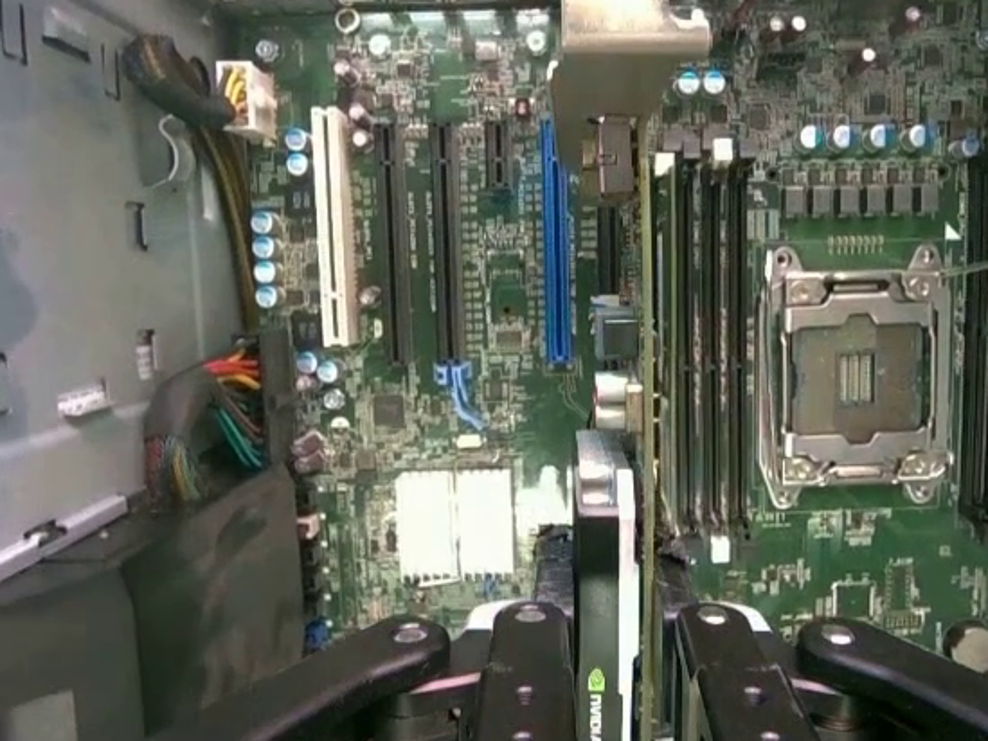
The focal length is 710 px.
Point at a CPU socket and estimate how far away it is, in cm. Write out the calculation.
Position in the image: (853, 344)
Edge pixels: (853, 273), (855, 485)
Apparent span = sqrt((855 - 853)^2 + (485 - 273)^2) = 212 px
Actual span ≈ 8.3 cm
Depth = focal length * actual span / apparent span = 710 * 8.3 / 212 = 27.8 cm
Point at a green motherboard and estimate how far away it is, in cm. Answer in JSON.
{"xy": [445, 407], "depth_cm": 27.5}
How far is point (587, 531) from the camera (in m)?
0.128
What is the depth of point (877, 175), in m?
0.270
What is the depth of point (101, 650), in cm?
15.5
